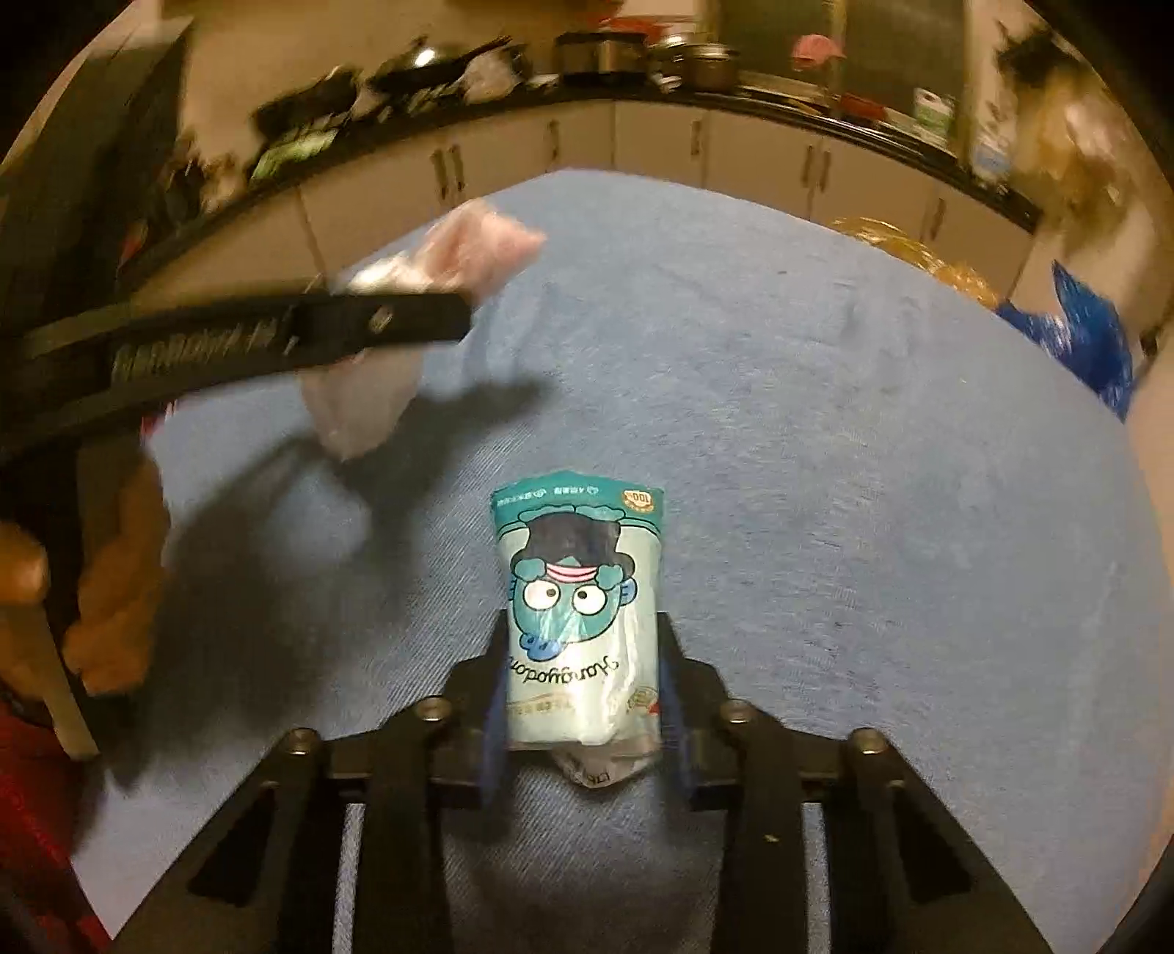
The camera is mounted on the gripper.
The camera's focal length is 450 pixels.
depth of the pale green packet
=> Around 11.1 centimetres
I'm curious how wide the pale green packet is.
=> Around 3.6 centimetres
